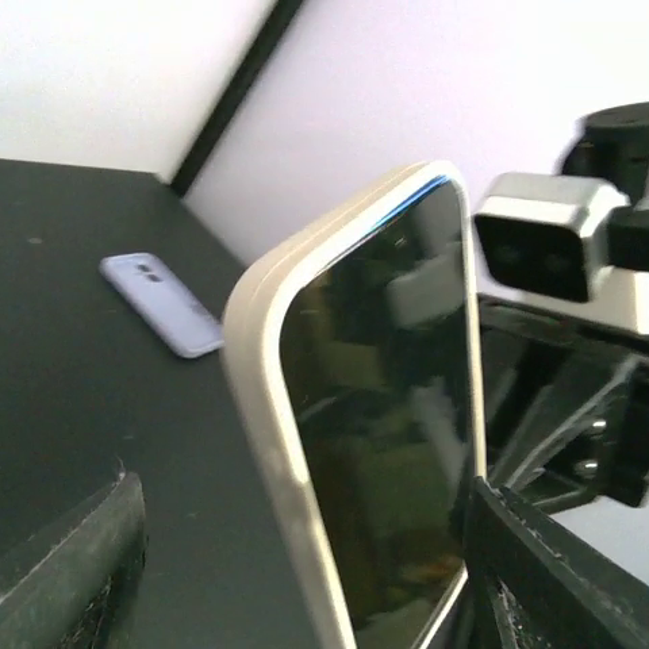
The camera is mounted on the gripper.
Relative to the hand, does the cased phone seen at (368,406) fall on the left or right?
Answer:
Easy: right.
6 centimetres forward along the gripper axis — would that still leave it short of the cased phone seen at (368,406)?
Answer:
nope
